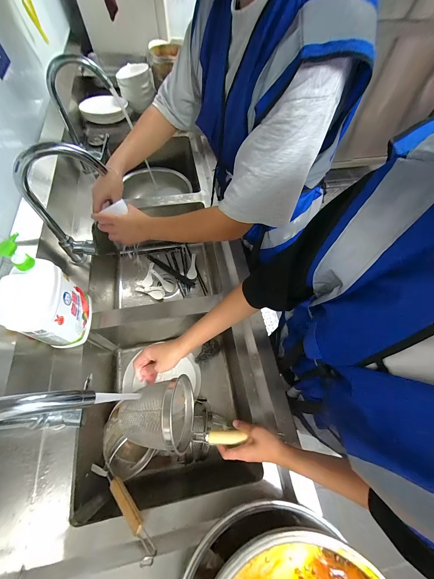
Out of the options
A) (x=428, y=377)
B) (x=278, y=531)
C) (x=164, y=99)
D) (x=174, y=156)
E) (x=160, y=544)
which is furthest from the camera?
(x=174, y=156)

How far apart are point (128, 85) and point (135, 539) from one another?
1.43 meters

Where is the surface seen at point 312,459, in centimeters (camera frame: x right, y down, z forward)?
(16.7, 30.0, 38.9)

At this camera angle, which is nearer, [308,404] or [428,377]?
[428,377]

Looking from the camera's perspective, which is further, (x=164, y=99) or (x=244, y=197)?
(x=164, y=99)

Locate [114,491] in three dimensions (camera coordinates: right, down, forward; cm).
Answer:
(-21.6, 42.1, 45.4)

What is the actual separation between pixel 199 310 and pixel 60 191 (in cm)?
75.6

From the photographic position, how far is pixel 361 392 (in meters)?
0.26

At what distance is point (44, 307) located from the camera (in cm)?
43.2

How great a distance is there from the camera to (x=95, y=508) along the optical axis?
0.49m

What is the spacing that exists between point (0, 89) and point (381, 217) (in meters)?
1.10

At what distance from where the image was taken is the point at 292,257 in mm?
357

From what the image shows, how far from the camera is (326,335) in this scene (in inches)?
12.16

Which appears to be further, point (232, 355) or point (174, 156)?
point (174, 156)

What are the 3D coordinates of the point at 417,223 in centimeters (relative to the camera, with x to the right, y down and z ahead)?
(16.3, -5.3, 18.3)

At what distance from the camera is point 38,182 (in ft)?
2.90

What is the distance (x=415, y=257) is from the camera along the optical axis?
0.19 meters

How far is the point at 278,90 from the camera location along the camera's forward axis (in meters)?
0.32

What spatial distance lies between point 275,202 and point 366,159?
2185 mm

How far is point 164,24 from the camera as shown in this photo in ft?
3.73

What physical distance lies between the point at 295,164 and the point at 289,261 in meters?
0.16

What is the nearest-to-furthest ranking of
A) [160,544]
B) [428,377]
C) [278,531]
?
[428,377], [278,531], [160,544]

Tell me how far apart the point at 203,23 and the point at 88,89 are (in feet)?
3.23
